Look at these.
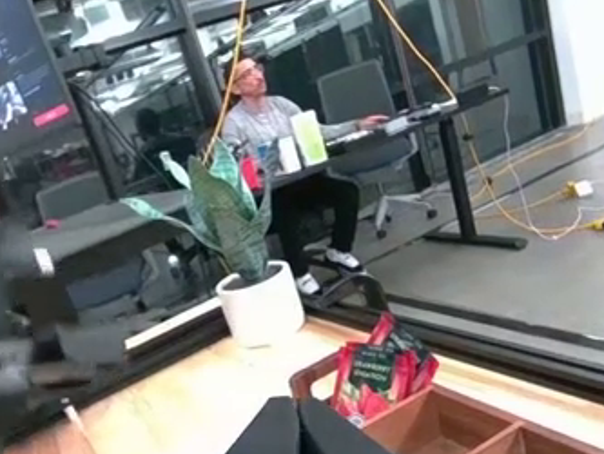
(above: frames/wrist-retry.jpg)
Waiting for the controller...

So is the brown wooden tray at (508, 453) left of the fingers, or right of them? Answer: right
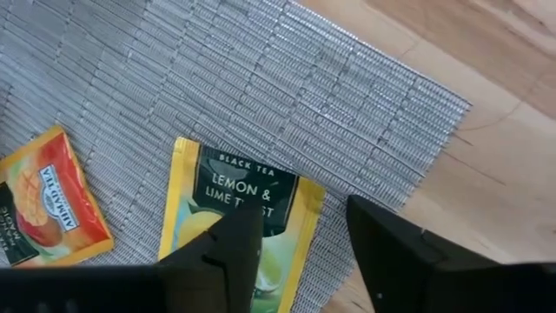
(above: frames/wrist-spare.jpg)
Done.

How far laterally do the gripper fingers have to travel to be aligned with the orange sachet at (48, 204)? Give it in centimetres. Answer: left: 13.1 cm
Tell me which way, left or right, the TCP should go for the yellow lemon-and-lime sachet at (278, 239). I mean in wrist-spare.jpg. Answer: left
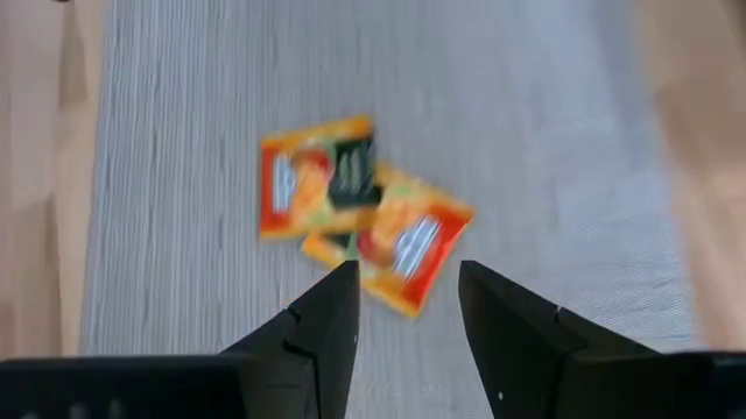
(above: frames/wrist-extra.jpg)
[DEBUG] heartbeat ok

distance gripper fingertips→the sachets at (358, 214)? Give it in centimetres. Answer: 10.7 cm
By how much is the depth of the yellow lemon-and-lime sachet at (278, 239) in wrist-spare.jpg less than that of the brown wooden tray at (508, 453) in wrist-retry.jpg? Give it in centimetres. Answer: 22.9 cm
